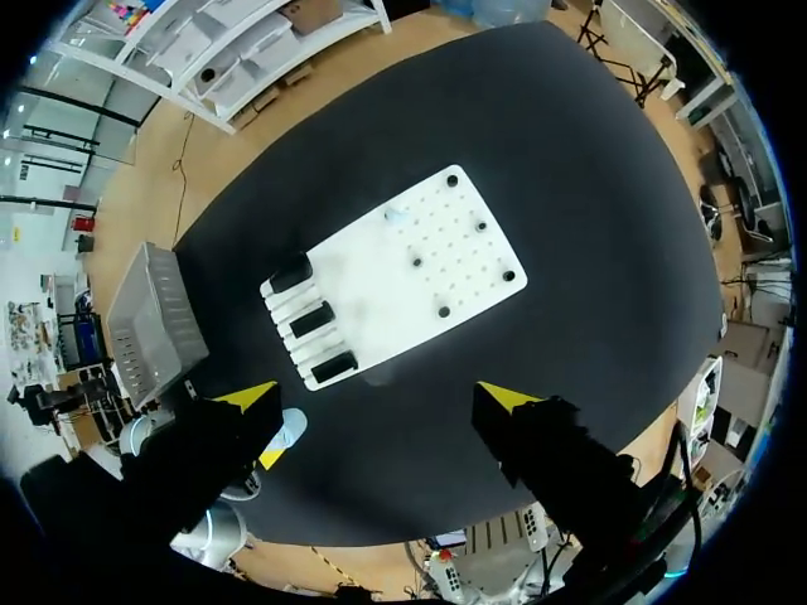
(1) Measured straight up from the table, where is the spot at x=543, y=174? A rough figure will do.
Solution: 0 cm
